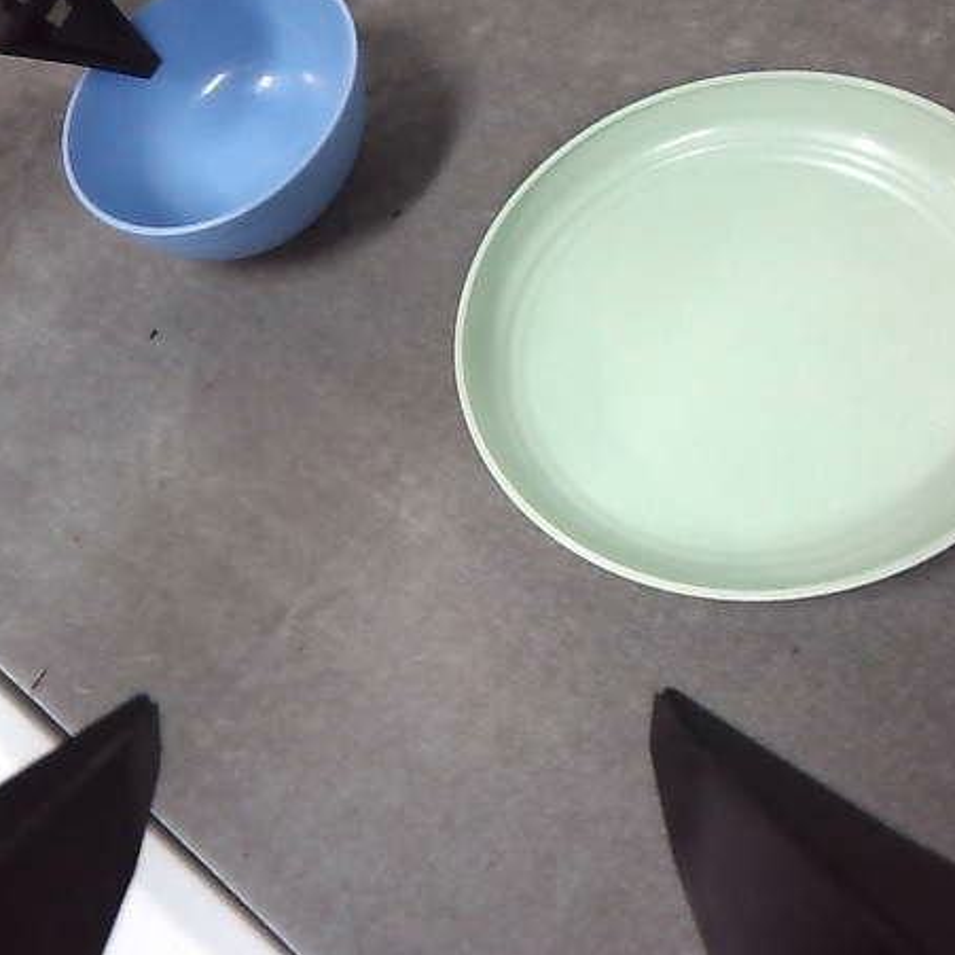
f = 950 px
Measuring x from the photo's centre, increasing to the right, is the bowl seen at <229, 138>'s horizontal error negative or positive?
Options: negative | positive
-> negative
Would nudging the camera rightward bring the bowl seen at <229, 138> closer to the middle of the view?
Options: yes | no
-> no
